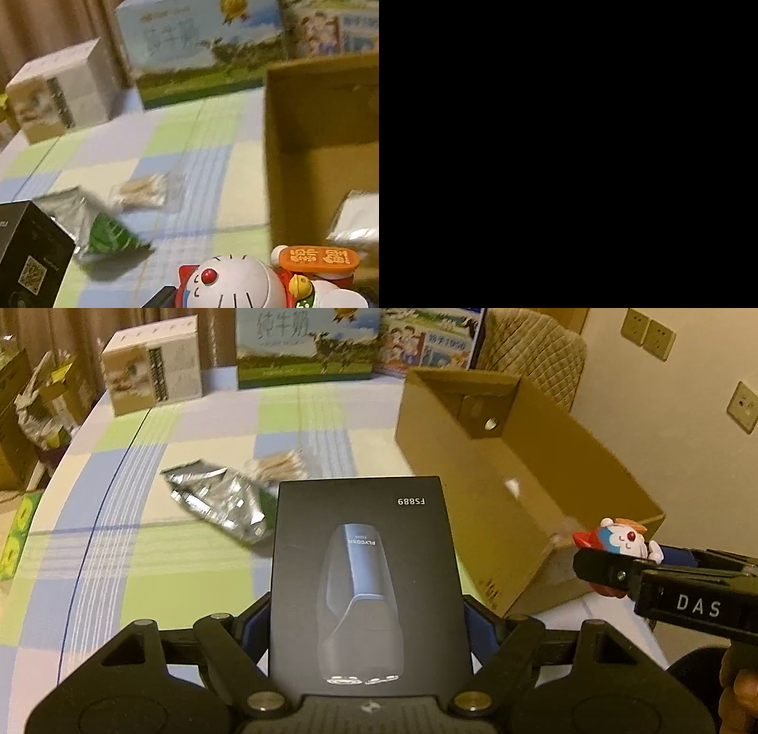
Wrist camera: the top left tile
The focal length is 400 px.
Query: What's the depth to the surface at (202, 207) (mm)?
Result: The camera is 483 millimeters from the surface at (202, 207).
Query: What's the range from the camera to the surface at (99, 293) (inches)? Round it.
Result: It's roughly 16 inches from the lens.
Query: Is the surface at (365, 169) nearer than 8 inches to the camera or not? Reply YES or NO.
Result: NO.
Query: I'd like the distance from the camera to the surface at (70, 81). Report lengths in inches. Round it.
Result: I'd estimate 28 inches.
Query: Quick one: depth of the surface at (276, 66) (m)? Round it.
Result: It's 0.47 meters away.
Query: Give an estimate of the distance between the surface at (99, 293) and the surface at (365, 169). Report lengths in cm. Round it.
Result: 34 centimeters
